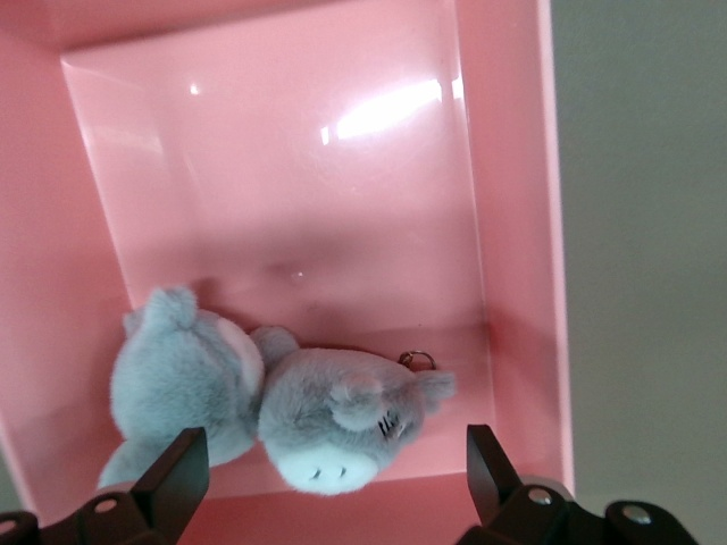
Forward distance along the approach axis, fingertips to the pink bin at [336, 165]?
Around 9.6 centimeters.
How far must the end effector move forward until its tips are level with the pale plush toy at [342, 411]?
Around 3.9 centimeters.
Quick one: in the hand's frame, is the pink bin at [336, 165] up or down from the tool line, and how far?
Up 11.1 centimeters.
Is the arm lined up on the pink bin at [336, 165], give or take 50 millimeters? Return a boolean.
False
